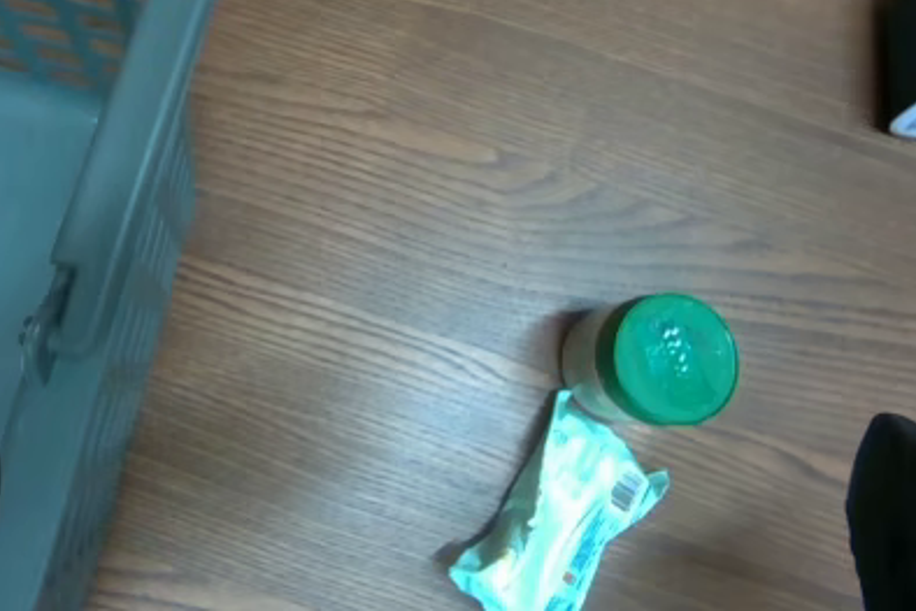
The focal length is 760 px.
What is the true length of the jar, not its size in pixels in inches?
around 4 in
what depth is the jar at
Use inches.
around 15 in
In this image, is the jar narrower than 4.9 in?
yes
